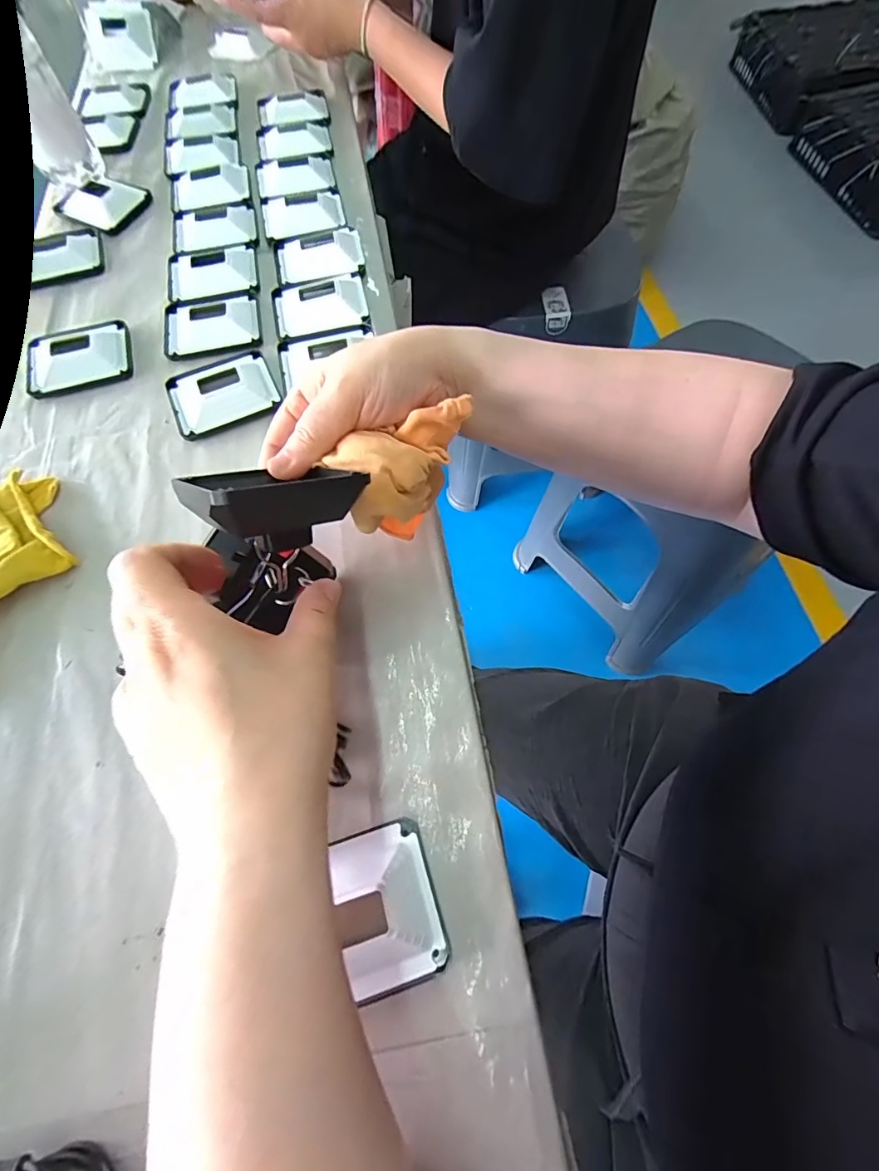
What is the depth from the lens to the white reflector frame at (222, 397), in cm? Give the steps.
Edge pixels: (172, 412), (273, 379)
Physical size parallel to the image plane ≈ 8.3 cm
Size in pixels = sqrt((273 - 172)^2 + (412 - 379)^2) = 106 px
Focal length ≈ 470 px
Depth = focal length * physical size / size in pixels = 470 * 8.3 / 106 = 36.8 cm
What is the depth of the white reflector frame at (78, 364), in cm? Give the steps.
Edge pixels: (26, 371), (131, 348)
Physical size parallel to the image plane ≈ 8.9 cm
Size in pixels = sqrt((131 - 26)^2 + (371 - 348)^2) = 107 px
Depth = focal length * physical size / size in pixels = 470 * 8.9 / 107 = 39.1 cm
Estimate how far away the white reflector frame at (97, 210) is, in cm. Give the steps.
Edge pixels: (54, 209), (152, 198)
Physical size parallel to the image plane ≈ 9.9 cm
Size in pixels = sqrt((152 - 54)^2 + (209 - 198)^2) = 99 px
Depth = focal length * physical size / size in pixels = 470 * 9.9 / 99 = 47.0 cm
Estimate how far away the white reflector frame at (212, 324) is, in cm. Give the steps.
Edge pixels: (164, 336), (259, 319)
Physical size parallel to the image plane ≈ 8.2 cm
Size in pixels = sqrt((259 - 164)^2 + (336 - 319)^2) = 97 px
Depth = focal length * physical size / size in pixels = 470 * 8.2 / 97 = 39.7 cm
